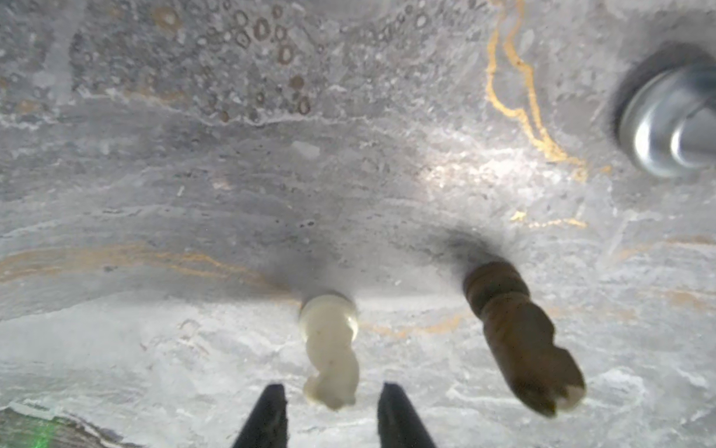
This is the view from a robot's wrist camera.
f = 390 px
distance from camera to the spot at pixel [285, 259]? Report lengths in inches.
about 4.5 in

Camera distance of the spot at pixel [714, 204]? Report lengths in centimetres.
about 11.2 cm

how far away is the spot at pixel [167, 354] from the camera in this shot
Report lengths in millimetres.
about 129 mm

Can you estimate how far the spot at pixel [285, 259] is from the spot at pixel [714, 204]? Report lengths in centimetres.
about 11.9 cm

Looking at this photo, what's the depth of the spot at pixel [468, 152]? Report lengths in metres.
about 0.100 m

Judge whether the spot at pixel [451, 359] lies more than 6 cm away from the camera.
yes

